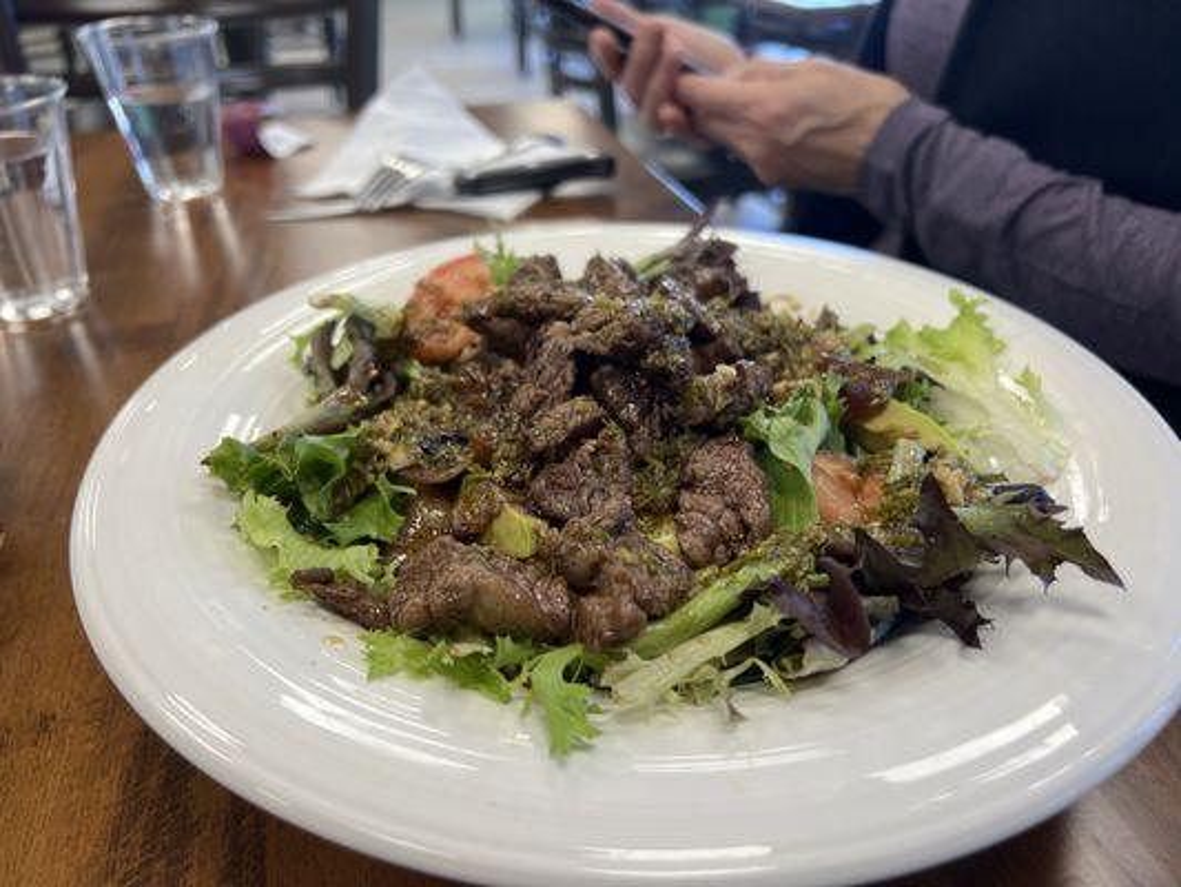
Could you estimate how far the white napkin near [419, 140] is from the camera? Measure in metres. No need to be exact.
~0.85 metres
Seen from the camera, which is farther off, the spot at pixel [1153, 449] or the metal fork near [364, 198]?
the metal fork near [364, 198]
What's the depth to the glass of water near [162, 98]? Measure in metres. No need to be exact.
~0.79 metres
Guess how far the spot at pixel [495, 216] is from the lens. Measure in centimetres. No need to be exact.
~78 centimetres
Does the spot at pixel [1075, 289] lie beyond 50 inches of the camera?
no
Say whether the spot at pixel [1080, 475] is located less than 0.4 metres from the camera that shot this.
no
